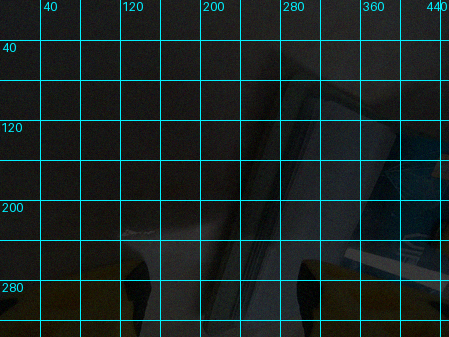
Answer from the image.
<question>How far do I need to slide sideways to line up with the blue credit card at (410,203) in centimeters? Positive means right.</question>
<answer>8.6</answer>
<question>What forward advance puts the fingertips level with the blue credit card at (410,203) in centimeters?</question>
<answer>3.6</answer>
